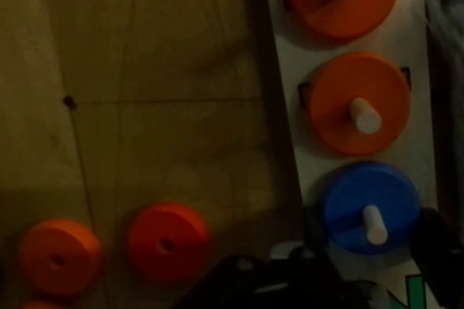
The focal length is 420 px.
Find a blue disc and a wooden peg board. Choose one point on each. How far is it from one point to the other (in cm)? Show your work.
Blue disc: at (370, 183), depth ≈ 15.4 cm
Wooden peg board: at (396, 40), depth ≈ 14.2 cm
Offset across the image ≈ 4.9 cm
Depth offset = 15.4 - 14.2 = 1.2 cm
Total distance = sqrt(offset across the image^2 + depth offset^2) = sqrt(4.9^2 + 1.2^2) = 5.0 cm
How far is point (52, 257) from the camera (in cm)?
19.3
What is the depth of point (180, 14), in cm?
16.4
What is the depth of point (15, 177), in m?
0.191
